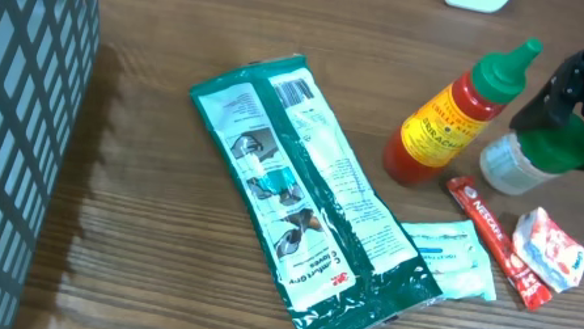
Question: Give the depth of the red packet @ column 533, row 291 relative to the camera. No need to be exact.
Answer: That's 43 centimetres.

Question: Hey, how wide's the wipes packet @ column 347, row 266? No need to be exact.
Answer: Something like 12 centimetres.

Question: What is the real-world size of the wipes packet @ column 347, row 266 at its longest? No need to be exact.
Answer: I'd say 29 centimetres.

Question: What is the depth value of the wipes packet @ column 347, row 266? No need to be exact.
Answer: About 38 centimetres from the camera.

